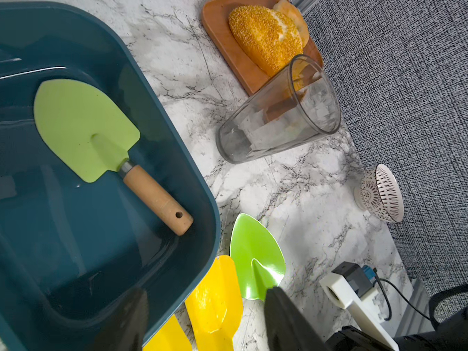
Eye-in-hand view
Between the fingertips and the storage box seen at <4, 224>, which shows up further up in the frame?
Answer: the storage box seen at <4, 224>
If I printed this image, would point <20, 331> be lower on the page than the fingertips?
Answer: yes
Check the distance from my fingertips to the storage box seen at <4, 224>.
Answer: 6.8 in
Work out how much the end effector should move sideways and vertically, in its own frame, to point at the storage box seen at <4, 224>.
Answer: left: 6.0 in / down: 1.2 in
